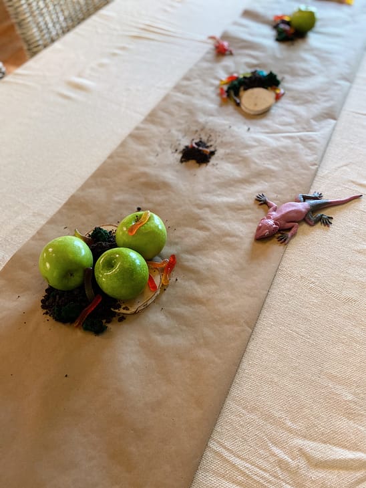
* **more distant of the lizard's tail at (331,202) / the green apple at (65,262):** The lizard's tail
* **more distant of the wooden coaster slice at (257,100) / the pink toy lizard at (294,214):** The wooden coaster slice
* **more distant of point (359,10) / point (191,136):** Point (359,10)
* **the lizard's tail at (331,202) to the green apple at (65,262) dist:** 493 millimetres
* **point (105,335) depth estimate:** 865 millimetres
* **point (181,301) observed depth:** 899 millimetres
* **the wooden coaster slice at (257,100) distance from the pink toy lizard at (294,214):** 356 millimetres
